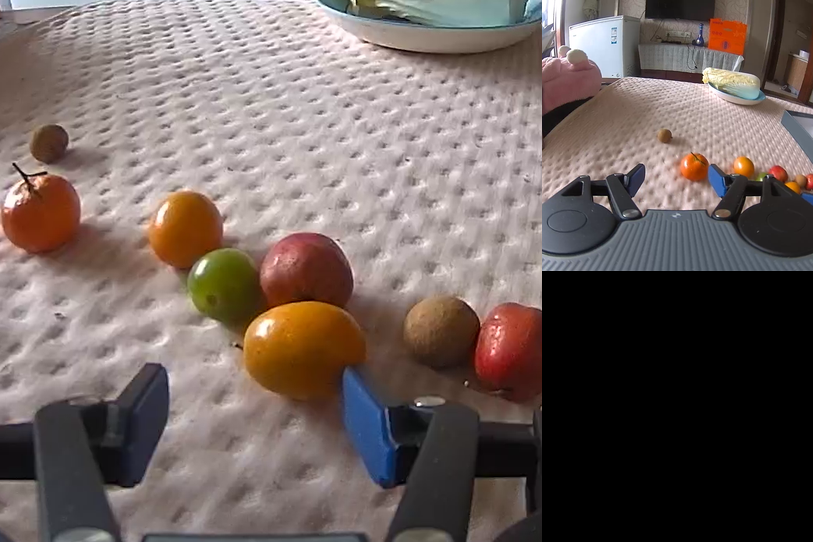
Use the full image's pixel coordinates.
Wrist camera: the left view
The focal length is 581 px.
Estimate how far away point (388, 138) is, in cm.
32.4
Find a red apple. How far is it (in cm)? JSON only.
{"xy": [306, 271], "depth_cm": 19.8}
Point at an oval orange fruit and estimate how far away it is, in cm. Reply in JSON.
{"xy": [303, 349], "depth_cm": 17.1}
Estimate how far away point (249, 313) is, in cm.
21.1
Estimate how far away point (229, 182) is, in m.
0.30
